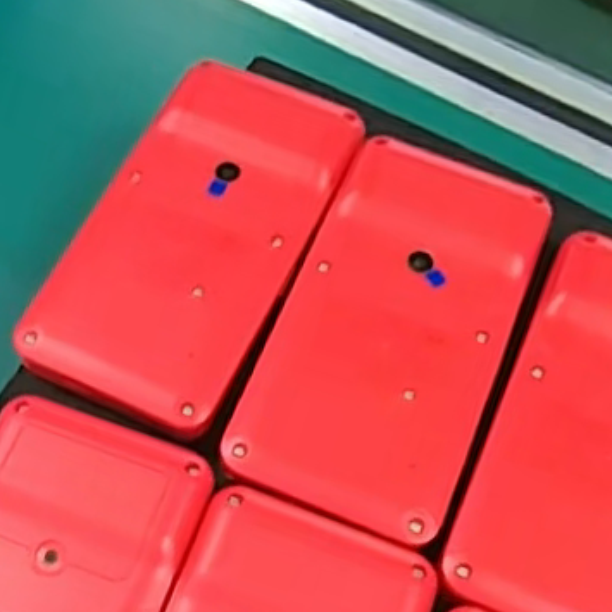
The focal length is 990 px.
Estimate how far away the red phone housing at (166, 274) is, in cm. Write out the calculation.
Edges: (276, 80), (99, 401)
Physical size ≈ 10.9 cm
Size in pixels = √((276 - 99)² + (401 - 80)²) = 367 px
Depth = focal length · physical size / size in pixels = 990 · 10.9 / 367 = 29.4 cm
